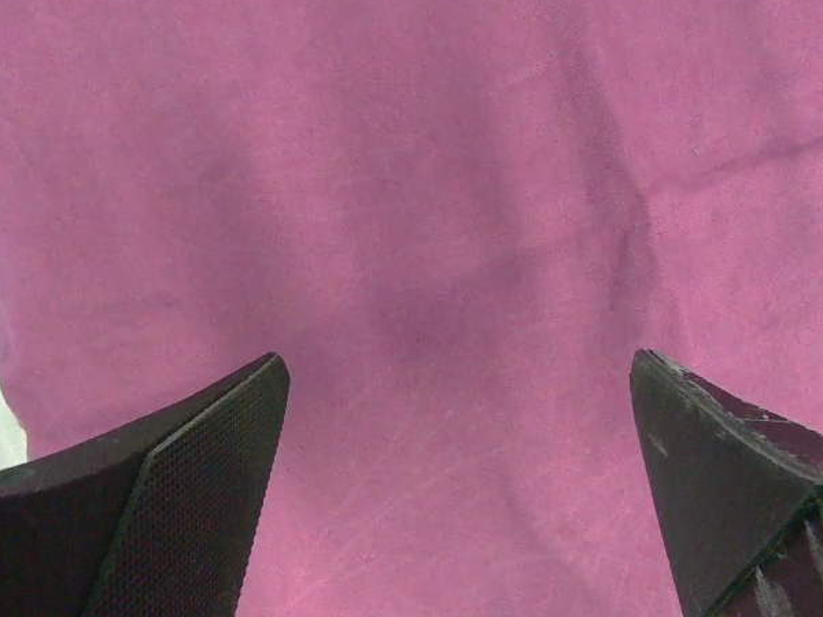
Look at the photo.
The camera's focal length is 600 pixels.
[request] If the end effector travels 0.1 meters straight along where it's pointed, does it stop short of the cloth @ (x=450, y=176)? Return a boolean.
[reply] false
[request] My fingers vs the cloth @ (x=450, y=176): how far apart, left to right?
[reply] left by 0.001 meters
